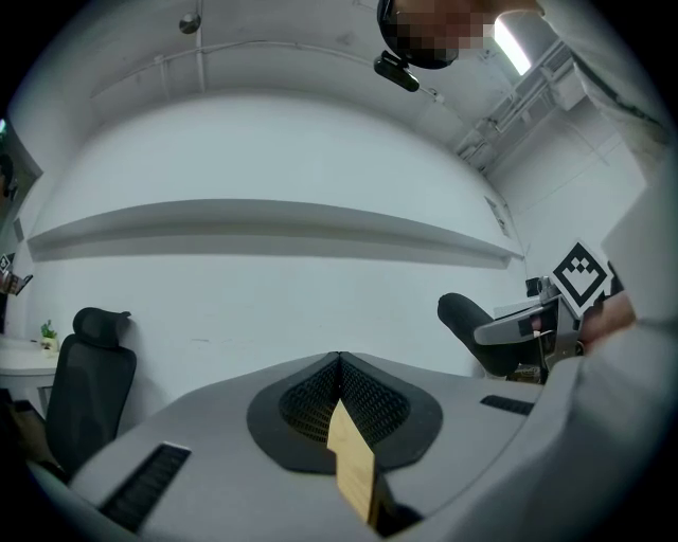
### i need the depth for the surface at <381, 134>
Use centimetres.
105.9 cm

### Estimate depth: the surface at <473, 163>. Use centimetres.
184.1 cm

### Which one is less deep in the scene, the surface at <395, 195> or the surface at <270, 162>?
the surface at <270, 162>

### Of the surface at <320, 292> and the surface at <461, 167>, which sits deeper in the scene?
the surface at <461, 167>

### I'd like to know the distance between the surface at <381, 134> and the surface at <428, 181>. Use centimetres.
56.3 cm

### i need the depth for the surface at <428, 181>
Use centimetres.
98.7 cm

